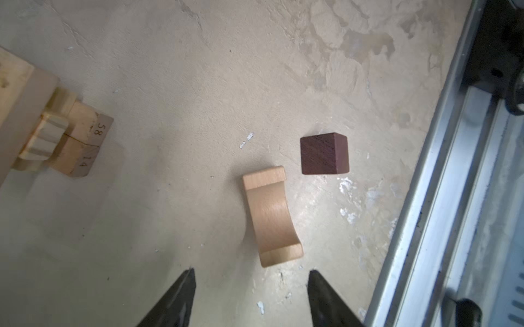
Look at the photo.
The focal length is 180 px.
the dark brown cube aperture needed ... 3.8 centimetres
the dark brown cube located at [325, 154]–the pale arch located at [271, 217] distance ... 6.2 centimetres
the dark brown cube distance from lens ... 14.2 centimetres
